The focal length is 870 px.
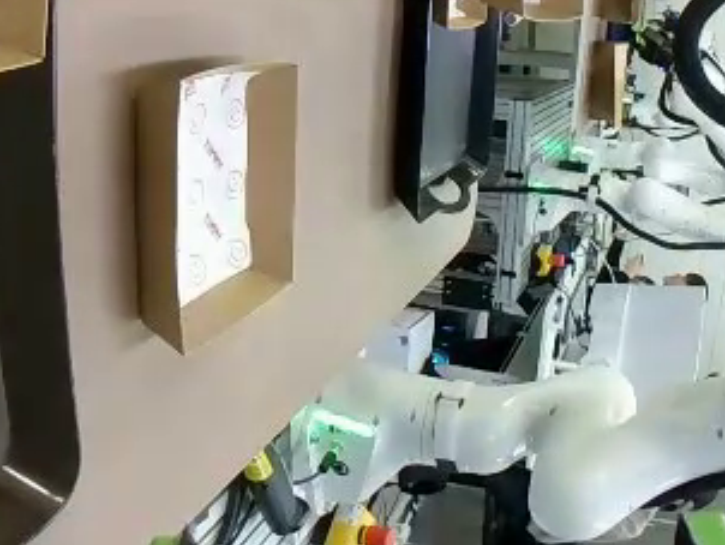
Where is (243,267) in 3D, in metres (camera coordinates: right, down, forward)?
(-0.077, -0.003, 0.556)

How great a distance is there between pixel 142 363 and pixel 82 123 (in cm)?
14.4

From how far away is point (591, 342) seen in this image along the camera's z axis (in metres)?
2.880

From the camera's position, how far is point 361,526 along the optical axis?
119.0 centimetres

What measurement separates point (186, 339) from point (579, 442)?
0.635 metres

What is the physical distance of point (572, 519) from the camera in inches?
37.80

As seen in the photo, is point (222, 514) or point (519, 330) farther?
point (519, 330)

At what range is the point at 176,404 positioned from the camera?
0.509 metres

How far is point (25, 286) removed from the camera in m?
0.348

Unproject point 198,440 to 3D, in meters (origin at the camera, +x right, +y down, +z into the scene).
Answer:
(-0.106, 0.106, 0.542)

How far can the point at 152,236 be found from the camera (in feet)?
1.455

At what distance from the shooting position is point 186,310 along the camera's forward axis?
49.2 cm

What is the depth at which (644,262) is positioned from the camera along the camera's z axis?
3.513m

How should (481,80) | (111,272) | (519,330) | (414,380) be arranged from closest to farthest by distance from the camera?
(111,272)
(481,80)
(414,380)
(519,330)

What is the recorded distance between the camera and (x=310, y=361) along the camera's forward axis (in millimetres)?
703

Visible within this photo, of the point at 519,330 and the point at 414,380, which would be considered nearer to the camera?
the point at 414,380

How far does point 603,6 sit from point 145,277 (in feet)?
7.868

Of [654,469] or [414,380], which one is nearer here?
[654,469]

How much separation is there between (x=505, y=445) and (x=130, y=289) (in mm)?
693

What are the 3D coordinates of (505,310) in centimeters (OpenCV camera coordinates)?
(46.2, 12.5, 279.9)

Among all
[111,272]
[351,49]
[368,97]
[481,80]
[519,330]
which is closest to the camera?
[111,272]

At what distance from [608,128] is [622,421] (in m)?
2.112

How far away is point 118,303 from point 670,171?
8.432 ft
